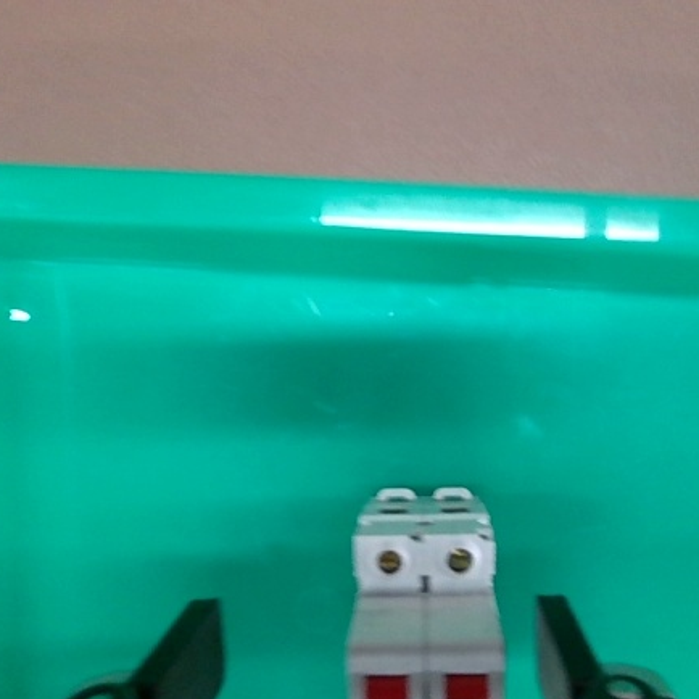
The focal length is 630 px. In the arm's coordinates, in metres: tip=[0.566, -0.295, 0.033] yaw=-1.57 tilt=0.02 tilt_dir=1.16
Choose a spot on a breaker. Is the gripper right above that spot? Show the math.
Breaker: pixel (424, 640)
Spot straight below the gripper: (378, 615)
Gap right in the picture: about 0.012 m
Gap up in the picture: about 0.003 m
Picture right, in the arm's axes = (cos(yaw), sin(yaw)) = (cos(-1.57), sin(-1.57)) = (0.001, -1.000)
Picture up, in the arm's axes = (-sin(yaw), cos(yaw)) = (1.000, 0.001)
Move = gap right * picture right + gap up * picture up = 0.012 * (0.001, -1.000) + 0.003 * (1.000, 0.001) = (0.003, -0.012) m
New position = tip + move = (0.566, -0.295) + (0.003, -0.012) = (0.569, -0.307) m
Distance to move = sqrt(0.003^2 + (-0.012)^2) = 0.012 m
Lined up (within 0.02 m)? 0.012 < 0.02, so yes
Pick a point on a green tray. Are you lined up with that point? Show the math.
Green tray: pixel (166, 374)
Spot straight below the gripper: (378, 615)
Gap right in the picture: about -0.070 m
Gap up in the picture: about 0.061 m
Picture right, in the arm's axes = (cos(yaw), sin(yaw)) = (cos(-1.57), sin(-1.57)) = (0.001, -1.000)
Picture up, in the arm's axes = (-sin(yaw), cos(yaw)) = (1.000, 0.001)
Move = gap right * picture right + gap up * picture up = -0.070 * (0.001, -1.000) + 0.061 * (1.000, 0.001) = (0.061, 0.070) m
New position = tip + move = (0.566, -0.295) + (0.061, 0.070) = (0.627, -0.225) m
Distance to move = sqrt(0.061^2 + 0.070^2) = 0.093 m
Lined up (within 0.02 m)? 0.093 >= 0.02, so no
